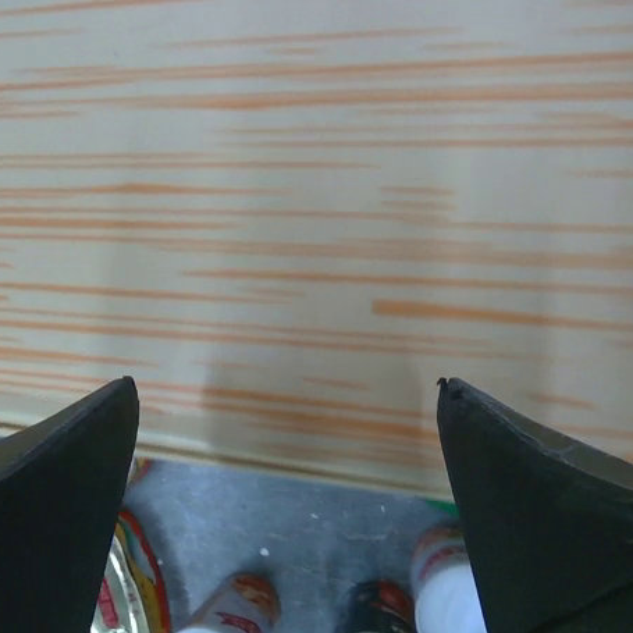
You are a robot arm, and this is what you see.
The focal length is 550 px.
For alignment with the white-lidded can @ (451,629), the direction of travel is right.
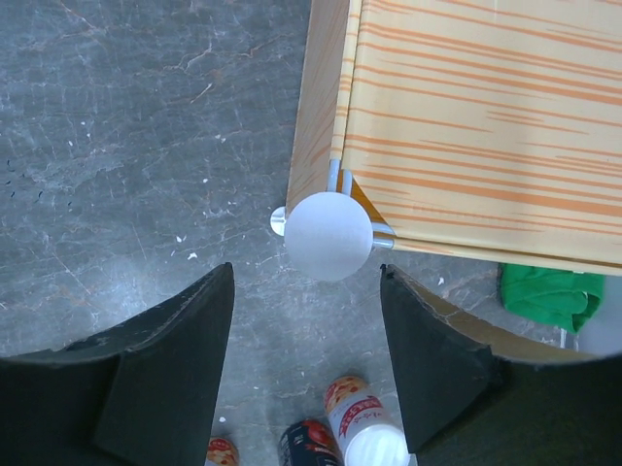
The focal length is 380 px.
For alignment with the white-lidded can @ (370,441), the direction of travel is right.
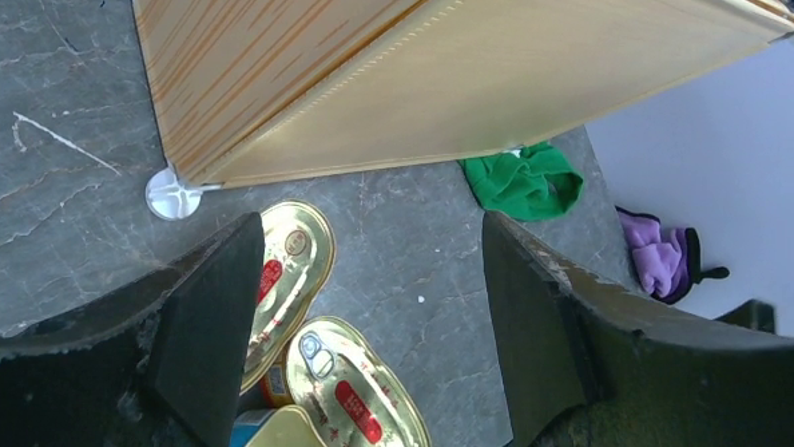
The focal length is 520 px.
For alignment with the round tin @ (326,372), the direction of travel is left.
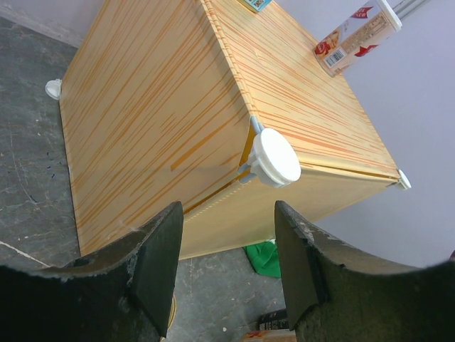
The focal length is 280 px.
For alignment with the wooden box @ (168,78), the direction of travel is left.
